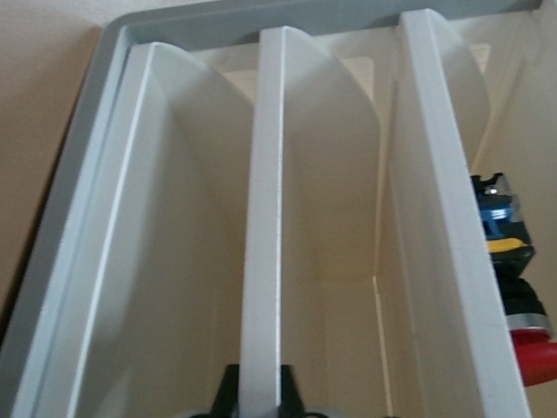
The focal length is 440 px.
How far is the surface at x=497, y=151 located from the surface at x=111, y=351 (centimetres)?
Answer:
23.6 centimetres
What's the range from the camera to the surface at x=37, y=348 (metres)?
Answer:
0.140 metres
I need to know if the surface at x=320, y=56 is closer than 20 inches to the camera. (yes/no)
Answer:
yes
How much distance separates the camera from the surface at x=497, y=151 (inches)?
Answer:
10.3 inches
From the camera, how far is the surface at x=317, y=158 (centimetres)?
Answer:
27.4 centimetres
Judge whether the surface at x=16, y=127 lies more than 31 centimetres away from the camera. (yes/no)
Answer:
no
